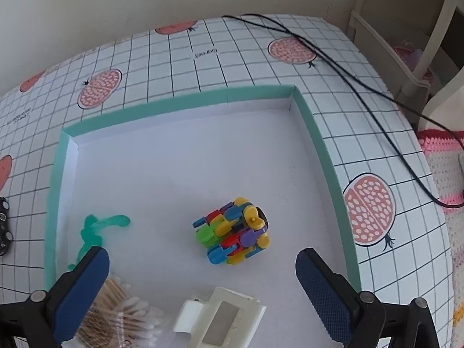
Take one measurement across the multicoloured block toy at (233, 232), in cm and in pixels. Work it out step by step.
Actual size: about 3.8 cm
Edge pixels: (220, 207), (247, 258)
Size in the image = sqrt((247 - 220)^2 + (258 - 207)^2) = 58 px
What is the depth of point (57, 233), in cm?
16.6
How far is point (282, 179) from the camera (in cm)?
17.4
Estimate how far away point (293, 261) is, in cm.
14.9
